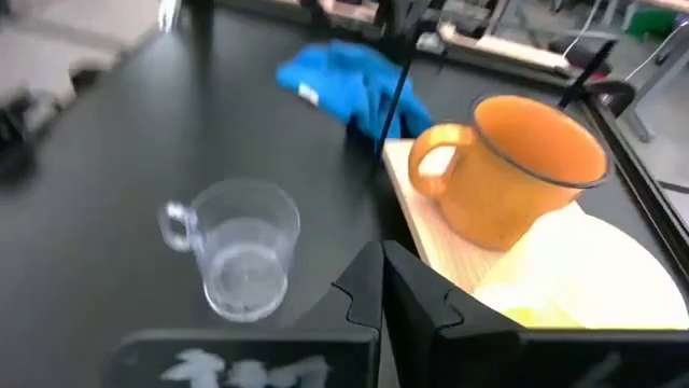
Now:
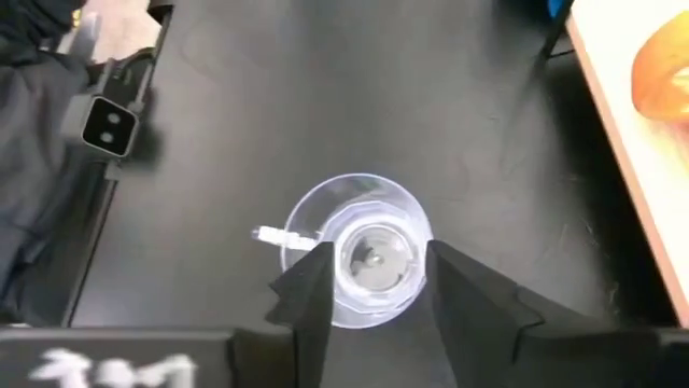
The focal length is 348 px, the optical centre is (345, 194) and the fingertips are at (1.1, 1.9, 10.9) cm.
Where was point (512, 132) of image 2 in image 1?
[352, 223]
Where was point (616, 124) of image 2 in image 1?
[405, 198]
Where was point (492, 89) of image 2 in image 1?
[340, 187]
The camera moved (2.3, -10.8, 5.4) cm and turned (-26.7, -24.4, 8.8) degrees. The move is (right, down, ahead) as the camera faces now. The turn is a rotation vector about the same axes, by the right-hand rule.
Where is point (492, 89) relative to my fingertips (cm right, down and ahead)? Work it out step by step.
Same point in image 1: (340, 187)
Lens distortion: small
Corrected for the turn = (340, 187) rotated by (26.7, 24.4, -8.8) degrees = (494, -14)
Parallax in y = -14 − 89 = -103 px
Pixels from centre = -14 − 194 = -208 px
Depth = (focal length × move down − pixels from centre × move ahead) ÷ parallax = (348 × (-10.8) − (-208) × 5.4) ÷ (-103) = (-3758.4 − (-1123.2)) ÷ (-103) = -2635.2 ÷ (-103) = 25.6 cm
Right of the camera = (x − centre x) × depth ÷ focal length = (492 − 345) × 25.6 ÷ 348 = 10.8 cm
Down from the camera = (y − centre y) × depth ÷ focal length = (89 − 194) × 25.6 ÷ 348 = -7.7 cm
Offset = (right, down, depth) − fingertips = (10.8, -7.7, 25.6) − (1.1, 1.9, 10.9) = (9.7, -9.6, 14.7) cm
If I closed now, would that point be between the fingertips? no
